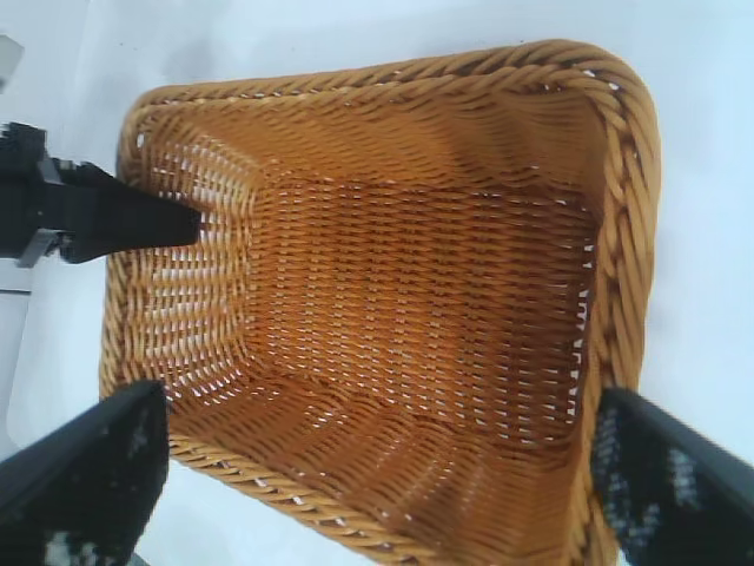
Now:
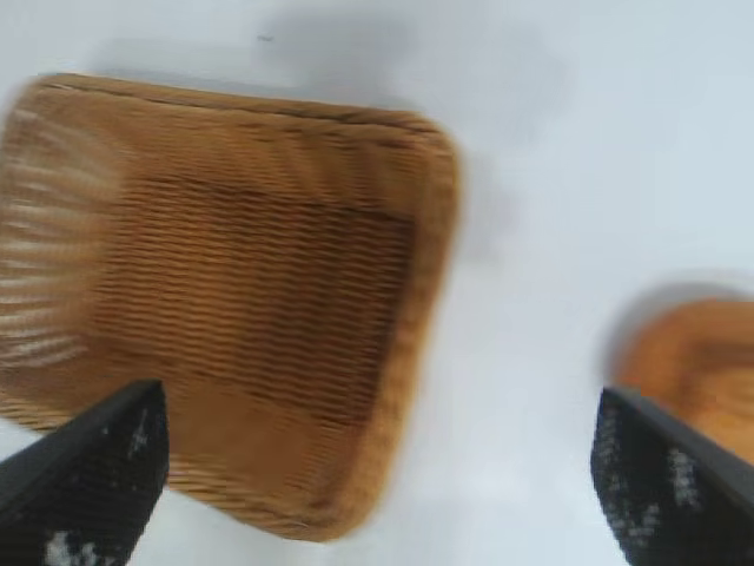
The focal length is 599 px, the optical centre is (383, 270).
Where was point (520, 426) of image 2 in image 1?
out of view
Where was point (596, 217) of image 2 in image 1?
out of view
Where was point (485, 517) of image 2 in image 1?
out of view
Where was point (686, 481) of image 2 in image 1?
on the gripper
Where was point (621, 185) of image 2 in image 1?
out of view
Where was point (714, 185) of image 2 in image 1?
out of view
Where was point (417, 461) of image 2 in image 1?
hidden
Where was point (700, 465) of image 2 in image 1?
on the gripper
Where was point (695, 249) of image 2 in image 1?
out of view
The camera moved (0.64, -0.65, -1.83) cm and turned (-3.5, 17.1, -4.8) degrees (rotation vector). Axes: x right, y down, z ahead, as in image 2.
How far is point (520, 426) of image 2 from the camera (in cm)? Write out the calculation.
Match in image 1: out of view, so can't triangulate
Estimated depth ≈ 31.6 cm
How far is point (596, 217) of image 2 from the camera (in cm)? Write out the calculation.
Match in image 1: out of view, so can't triangulate
Estimated depth ≈ 31.1 cm
